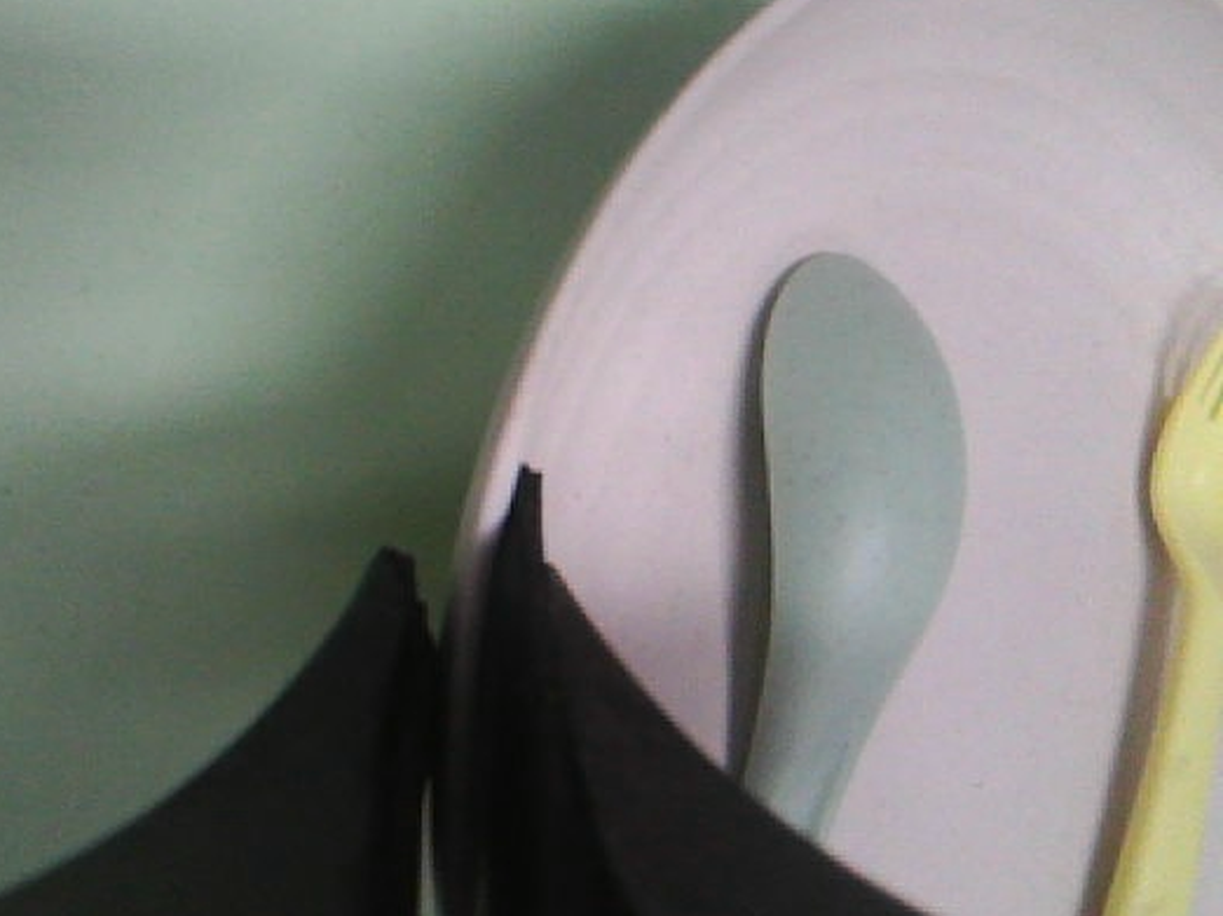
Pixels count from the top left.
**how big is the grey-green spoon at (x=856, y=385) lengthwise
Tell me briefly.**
The estimate for the length of the grey-green spoon at (x=856, y=385) is 8.4 cm.

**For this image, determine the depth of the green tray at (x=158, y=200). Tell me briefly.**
Along the camera's viewing axis, the green tray at (x=158, y=200) is 17.1 cm out.

